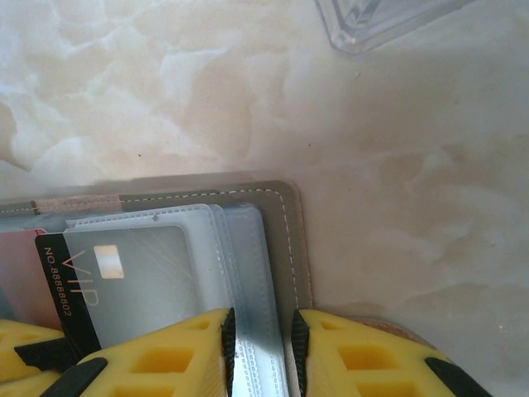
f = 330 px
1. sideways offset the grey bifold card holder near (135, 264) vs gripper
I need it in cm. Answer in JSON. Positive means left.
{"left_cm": 4.3}
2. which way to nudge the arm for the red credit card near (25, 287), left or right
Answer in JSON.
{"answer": "left"}
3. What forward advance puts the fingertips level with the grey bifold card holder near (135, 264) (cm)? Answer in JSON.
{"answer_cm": 1.7}
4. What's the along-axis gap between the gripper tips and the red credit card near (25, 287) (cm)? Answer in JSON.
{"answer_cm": 3.1}
